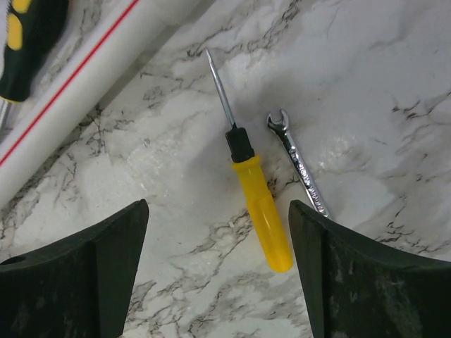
How far must the jaws travel forward to reach the level of the small wrench? Use mm. Digits only.
=> 51
What distance separates the screwdriver @ [262, 209] from the camera? Use mm. Digits only.
=> 171
Sideways distance, fingertips to the small wrench? Use mm. Digits only. Use signs: + is left.
=> -39
